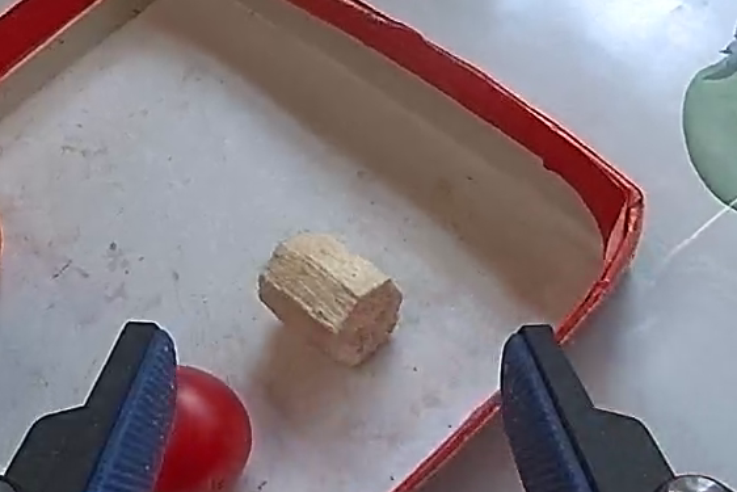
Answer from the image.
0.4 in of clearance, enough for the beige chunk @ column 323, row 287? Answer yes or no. No
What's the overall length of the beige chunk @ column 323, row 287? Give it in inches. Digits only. 1.3
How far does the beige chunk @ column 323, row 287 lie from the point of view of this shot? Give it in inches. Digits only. 7.1
